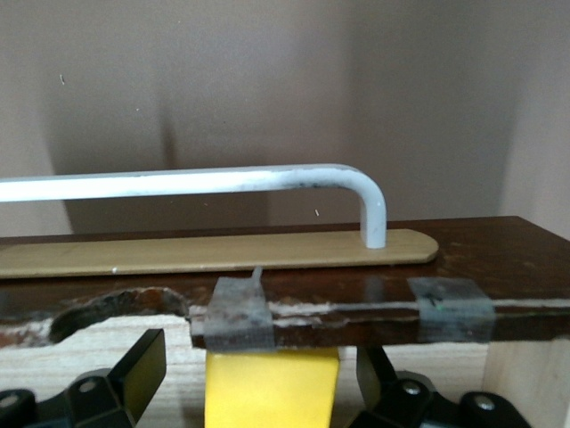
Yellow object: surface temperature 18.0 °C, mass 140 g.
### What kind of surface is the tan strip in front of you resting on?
It rests on a dark brown, glossy ledge with a chipped front edge.

### Depth to point (103, 20), please. Use centimetres. Number only.
23.8

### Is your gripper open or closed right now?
Open

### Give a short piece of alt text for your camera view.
A bent metal rod rises from a flat tan strip on a worn brown shelf, with a yellow object below.

### what is distance of point (106, 255) to the camera
Use centimetres. Number only.
13.2

### Could you estimate how far the yellow block at (272, 387) is from the camera in centimetres? Number only.
12.7

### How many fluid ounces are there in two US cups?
16 fluid ounces

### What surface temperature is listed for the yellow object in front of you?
The listed surface temperature of the yellow object is 18.0 °C.

